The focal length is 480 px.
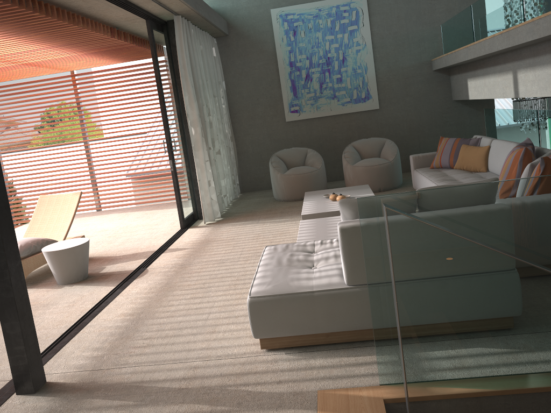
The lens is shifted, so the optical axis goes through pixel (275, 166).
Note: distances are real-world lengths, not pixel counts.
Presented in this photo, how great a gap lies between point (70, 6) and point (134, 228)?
339 centimetres

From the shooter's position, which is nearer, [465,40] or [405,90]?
[465,40]

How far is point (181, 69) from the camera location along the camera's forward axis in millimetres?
6555

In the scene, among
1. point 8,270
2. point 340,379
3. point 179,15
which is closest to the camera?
point 340,379

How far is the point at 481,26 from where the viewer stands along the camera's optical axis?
21.0 ft

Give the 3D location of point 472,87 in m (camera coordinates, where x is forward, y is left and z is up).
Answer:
(7.38, -3.05, 1.23)

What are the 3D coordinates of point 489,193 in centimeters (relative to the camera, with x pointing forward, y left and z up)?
(225, -102, -13)

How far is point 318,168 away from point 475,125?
10.3 ft

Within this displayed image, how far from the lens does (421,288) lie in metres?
2.34

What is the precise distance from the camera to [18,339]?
110 inches

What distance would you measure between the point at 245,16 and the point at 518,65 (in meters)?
4.87

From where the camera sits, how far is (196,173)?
669cm

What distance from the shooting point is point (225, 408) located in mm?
2418

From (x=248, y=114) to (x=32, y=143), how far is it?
439cm

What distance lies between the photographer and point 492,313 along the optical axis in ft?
7.62

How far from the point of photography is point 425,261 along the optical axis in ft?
7.62

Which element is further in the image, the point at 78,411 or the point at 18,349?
the point at 18,349

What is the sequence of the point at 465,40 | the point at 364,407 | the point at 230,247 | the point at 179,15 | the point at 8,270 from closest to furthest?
the point at 364,407 < the point at 8,270 < the point at 230,247 < the point at 179,15 < the point at 465,40

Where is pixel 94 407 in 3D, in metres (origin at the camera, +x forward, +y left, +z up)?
(2.59, 0.98, -1.31)

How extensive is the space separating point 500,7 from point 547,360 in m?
4.63

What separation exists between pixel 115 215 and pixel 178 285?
477 cm

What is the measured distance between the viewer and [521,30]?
4.74 meters

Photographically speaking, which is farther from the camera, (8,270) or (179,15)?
(179,15)
